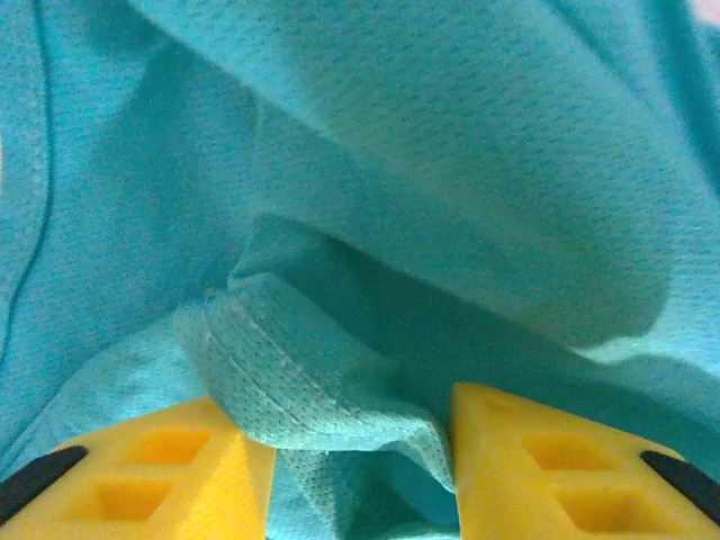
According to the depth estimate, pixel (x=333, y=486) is 9.5 cm from the camera.
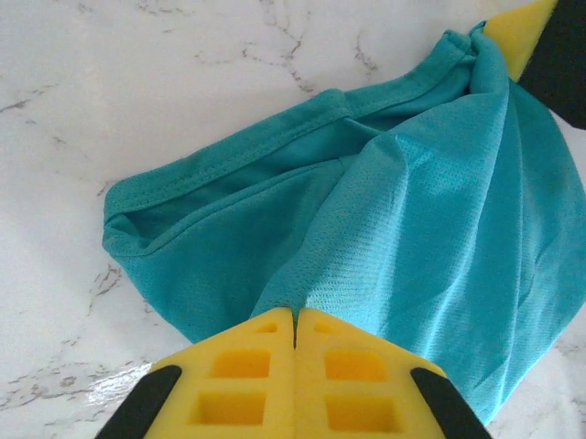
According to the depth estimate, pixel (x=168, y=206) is 14.3 cm from the camera.
